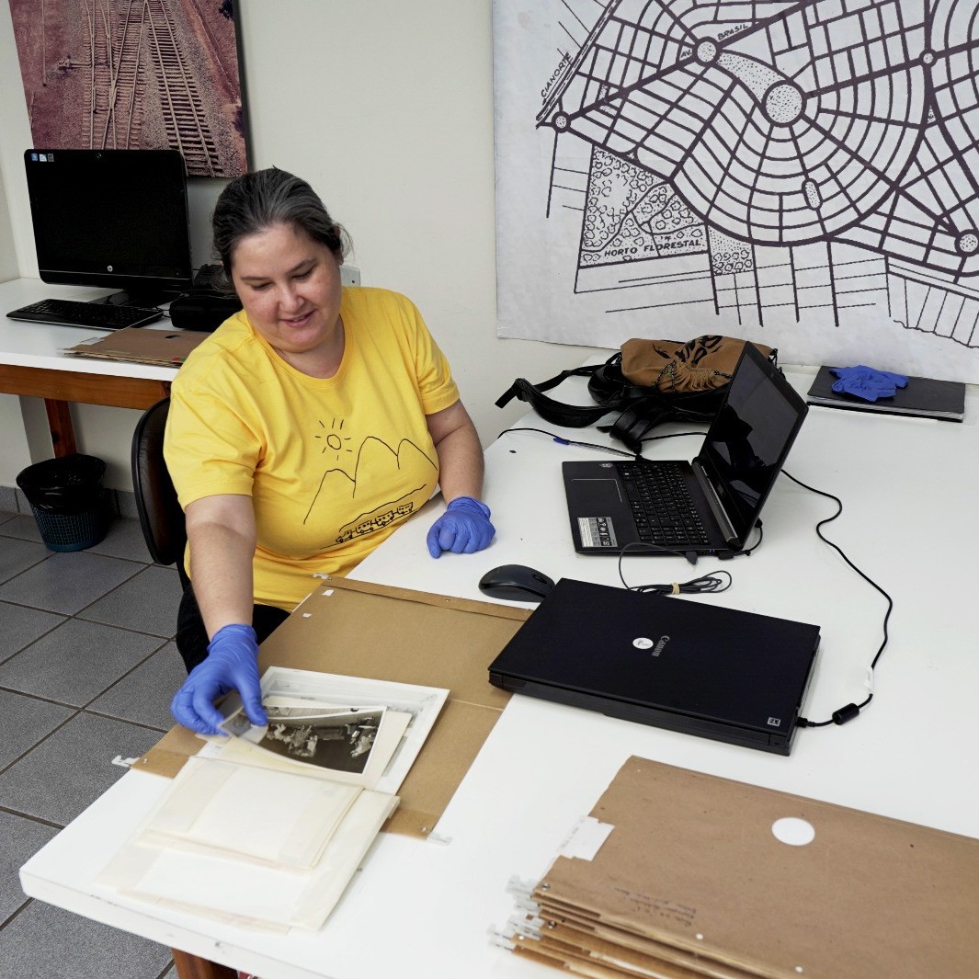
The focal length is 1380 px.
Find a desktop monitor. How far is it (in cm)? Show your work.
Position in the image: (112, 221)
Edges: (25, 161), (191, 275)
Apparent size = √((191 - 25)² + (275 - 161)²) = 201 px
Real size ≈ 49.1 cm
Distance from the camera = focal length × real size / apparent size = 1380 × 49.1 / 201 = 337.1 cm
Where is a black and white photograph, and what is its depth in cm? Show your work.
Position in the image: (324, 735)
Edges: (266, 734), (375, 738)
Apparent size = √((375 - 266)² + (738 - 734)²) = 109 px
Real size ≈ 13.8 cm
Distance from the camera = focal length × real size / apparent size = 1380 × 13.8 / 109 = 174.7 cm
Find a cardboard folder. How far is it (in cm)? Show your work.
Position in the image: (392, 656)
Edges: (134, 765), (487, 674)
Apparent size = √((487 - 134)² + (765 - 674)²) = 365 px
Real size ≈ 49.7 cm
Distance from the camera = focal length × real size / apparent size = 1380 × 49.7 / 365 = 187.9 cm
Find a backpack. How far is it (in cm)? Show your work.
Position in the image: (643, 386)
Edges: (499, 407), (774, 360)
Apparent size = √((774 - 499)² + (407 - 360)²) = 279 px
Real size ≈ 54.8 cm
Distance from the camera = focal length × real size / apparent size = 1380 × 54.8 / 279 = 271.1 cm
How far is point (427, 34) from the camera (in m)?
3.045
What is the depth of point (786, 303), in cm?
298.9
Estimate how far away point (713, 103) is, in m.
2.896
